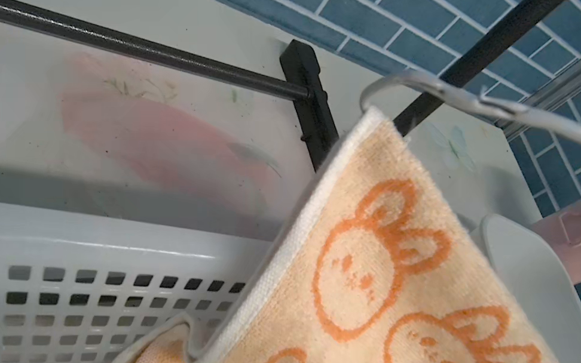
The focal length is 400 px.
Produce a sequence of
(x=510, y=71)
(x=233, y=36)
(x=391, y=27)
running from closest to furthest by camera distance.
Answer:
(x=233, y=36)
(x=391, y=27)
(x=510, y=71)

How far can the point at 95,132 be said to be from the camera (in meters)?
0.274

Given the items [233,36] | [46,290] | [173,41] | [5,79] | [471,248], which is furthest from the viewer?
[233,36]

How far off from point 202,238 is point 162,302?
0.033 m

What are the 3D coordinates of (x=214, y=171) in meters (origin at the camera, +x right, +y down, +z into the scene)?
(-0.061, -0.005, 0.320)

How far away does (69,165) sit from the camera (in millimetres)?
250

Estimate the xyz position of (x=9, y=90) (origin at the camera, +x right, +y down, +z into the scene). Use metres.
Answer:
(-0.175, -0.051, 0.254)

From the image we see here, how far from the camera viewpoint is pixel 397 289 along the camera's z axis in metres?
0.167

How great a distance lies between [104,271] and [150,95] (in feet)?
0.688

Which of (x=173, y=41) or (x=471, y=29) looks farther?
(x=471, y=29)

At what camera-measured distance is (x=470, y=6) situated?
59.0 cm

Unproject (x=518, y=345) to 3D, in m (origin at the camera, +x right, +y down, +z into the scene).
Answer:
(0.094, 0.064, 0.163)

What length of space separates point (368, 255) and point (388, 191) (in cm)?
2.5

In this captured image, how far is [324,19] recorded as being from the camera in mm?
542

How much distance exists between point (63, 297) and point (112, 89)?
20.0cm

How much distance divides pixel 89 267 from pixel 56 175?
13.6 centimetres

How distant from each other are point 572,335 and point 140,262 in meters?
0.466

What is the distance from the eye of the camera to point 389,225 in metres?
0.158

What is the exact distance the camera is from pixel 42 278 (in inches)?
5.02

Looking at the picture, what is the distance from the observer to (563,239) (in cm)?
50.2

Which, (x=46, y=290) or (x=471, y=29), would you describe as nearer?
(x=46, y=290)

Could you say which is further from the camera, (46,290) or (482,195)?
(482,195)

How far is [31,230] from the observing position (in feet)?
0.395
